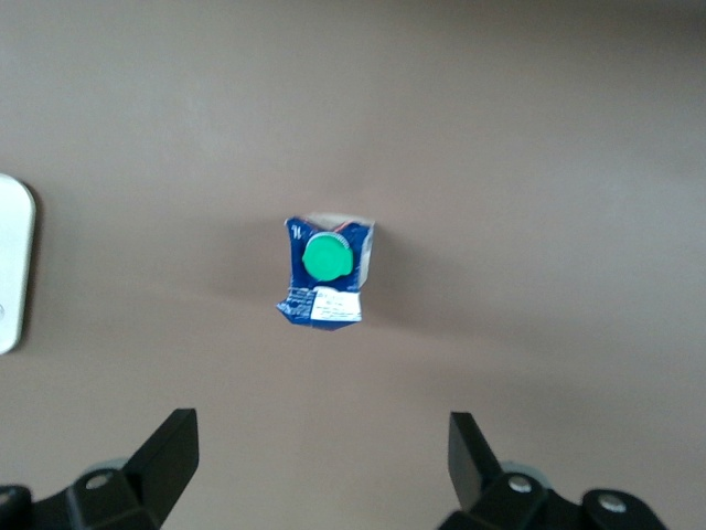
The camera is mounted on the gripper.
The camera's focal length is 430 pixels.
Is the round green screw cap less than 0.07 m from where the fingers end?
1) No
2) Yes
1
